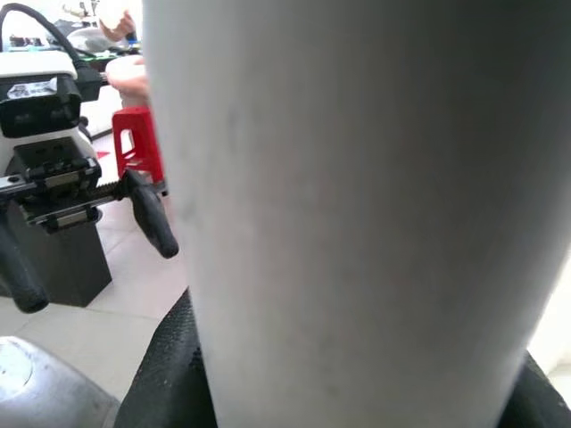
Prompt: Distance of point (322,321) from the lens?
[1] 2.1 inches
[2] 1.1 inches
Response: [1]

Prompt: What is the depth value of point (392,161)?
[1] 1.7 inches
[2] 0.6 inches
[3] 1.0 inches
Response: [1]

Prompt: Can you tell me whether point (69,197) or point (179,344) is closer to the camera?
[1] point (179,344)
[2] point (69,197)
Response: [1]

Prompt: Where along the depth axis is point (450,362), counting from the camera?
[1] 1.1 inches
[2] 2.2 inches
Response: [2]

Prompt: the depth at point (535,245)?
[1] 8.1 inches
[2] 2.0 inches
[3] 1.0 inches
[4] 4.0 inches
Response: [2]

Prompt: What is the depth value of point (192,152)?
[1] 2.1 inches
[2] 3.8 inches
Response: [1]

